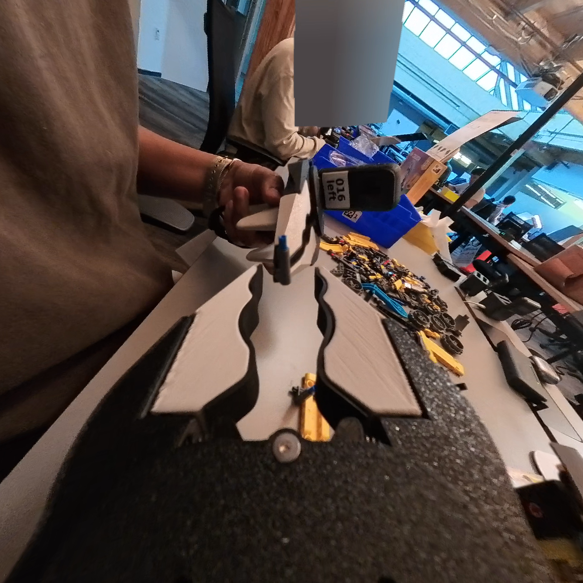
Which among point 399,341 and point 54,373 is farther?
point 54,373

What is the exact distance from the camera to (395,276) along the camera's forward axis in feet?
1.696

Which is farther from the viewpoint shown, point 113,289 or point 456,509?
point 113,289

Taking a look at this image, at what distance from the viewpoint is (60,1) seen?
14.1 cm

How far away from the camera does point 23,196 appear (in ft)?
0.463

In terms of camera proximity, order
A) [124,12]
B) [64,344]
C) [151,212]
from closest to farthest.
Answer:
[64,344] < [124,12] < [151,212]

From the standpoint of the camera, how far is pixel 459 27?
454.6cm

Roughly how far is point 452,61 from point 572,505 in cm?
717.7

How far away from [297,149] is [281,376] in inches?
40.44

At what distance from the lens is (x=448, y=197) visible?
367.9cm

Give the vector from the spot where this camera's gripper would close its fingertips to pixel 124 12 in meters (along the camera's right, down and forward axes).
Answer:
(-0.123, -0.191, 0.027)

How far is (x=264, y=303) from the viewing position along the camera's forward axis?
0.948ft

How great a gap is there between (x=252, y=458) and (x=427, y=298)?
0.555 meters

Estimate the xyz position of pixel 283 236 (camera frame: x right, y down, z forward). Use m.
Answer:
(-0.005, -0.033, 0.147)

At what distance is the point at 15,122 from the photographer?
0.123 m

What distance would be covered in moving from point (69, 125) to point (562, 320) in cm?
227.7

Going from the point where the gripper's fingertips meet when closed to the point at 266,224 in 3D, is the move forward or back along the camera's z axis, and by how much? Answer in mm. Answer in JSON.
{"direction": "forward", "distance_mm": 38}

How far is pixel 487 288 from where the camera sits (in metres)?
0.661

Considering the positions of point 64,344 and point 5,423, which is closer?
point 5,423

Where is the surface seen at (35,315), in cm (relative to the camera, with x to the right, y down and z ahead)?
(-14.3, 1.3, 13.6)

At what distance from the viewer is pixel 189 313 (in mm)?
233

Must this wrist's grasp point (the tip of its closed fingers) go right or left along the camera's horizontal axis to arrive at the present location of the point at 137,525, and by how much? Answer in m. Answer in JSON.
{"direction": "left", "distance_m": 0.026}

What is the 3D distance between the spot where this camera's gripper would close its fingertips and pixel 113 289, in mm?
145

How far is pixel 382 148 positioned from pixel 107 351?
8.792 feet

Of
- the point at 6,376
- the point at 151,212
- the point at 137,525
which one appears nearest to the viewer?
the point at 137,525

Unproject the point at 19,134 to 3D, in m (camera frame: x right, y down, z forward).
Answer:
(-0.140, -0.081, 0.126)

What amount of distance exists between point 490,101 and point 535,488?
7213 millimetres
